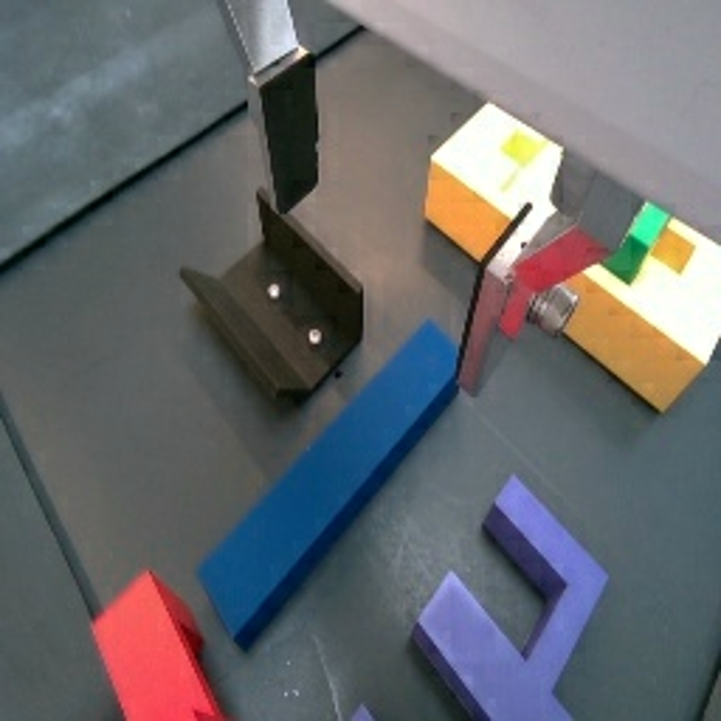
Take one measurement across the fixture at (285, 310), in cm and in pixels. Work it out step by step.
True span ~ 11.7 cm
Edges: (240, 263), (338, 364)
Apparent span = sqrt((338 - 240)**2 + (364 - 263)**2) = 141 px
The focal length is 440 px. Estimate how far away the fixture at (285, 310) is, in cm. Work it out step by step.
Distance = focal length * true span / apparent span = 440 * 11.7 / 141 = 36.5 cm
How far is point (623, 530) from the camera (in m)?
0.294
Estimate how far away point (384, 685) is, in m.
0.255
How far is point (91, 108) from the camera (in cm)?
42.3
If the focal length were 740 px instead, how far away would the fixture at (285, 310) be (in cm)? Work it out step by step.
Distance = focal length * true span / apparent span = 740 * 11.7 / 141 = 61.4 cm
